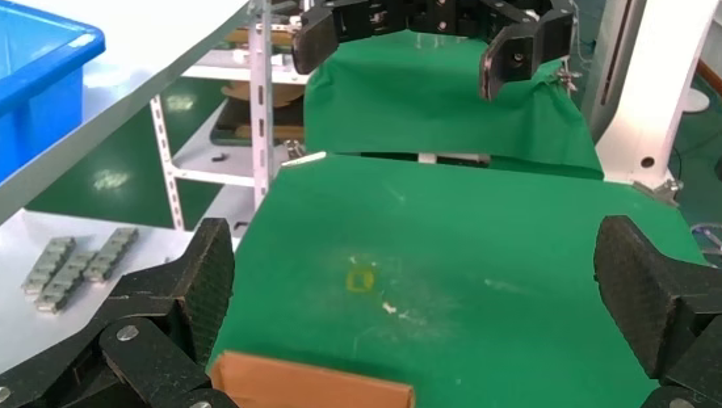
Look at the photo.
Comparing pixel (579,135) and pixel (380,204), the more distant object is pixel (579,135).
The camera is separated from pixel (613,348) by 0.60 m.
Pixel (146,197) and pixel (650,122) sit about 1.86 m from each other.
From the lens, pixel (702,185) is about 2.49 m away.
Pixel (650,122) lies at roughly 1.83 m from the camera.
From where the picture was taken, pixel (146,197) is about 2.28 m away.
